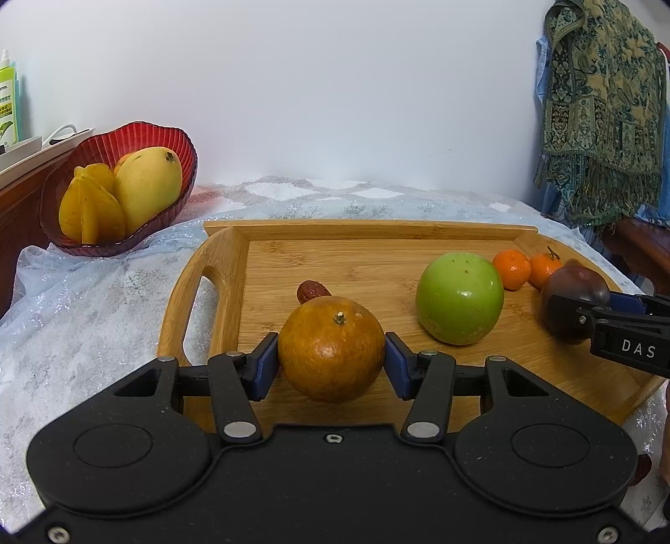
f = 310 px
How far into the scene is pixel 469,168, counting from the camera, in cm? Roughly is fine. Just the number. 60
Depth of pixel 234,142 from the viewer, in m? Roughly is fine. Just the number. 0.50
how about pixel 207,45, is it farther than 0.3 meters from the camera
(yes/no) yes
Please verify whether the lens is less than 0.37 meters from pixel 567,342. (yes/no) yes
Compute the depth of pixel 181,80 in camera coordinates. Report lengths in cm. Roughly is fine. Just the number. 42
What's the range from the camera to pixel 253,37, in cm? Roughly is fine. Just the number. 41
